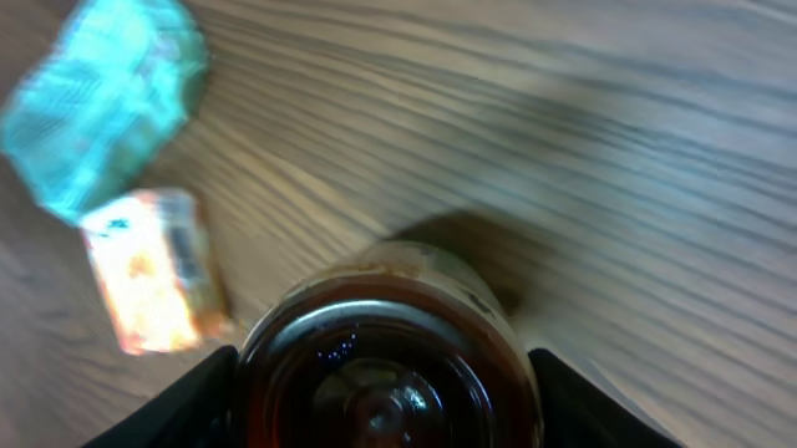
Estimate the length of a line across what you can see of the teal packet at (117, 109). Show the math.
Real size ≈ 7.2 cm
Endpoints: (46, 57), (163, 144)
Apparent size = sqrt((163 - 46)^2 + (144 - 57)^2) = 146 px
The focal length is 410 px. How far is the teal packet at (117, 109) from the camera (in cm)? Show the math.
Distance = focal length * real size / apparent size = 410 * 7.2 / 146 = 20.2 cm
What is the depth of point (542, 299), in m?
0.15
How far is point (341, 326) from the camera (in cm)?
7.5
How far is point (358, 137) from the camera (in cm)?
16.9
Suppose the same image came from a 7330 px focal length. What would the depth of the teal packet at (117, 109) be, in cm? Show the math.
Distance = focal length * real size / apparent size = 7330 * 7.2 / 146 = 361.5 cm
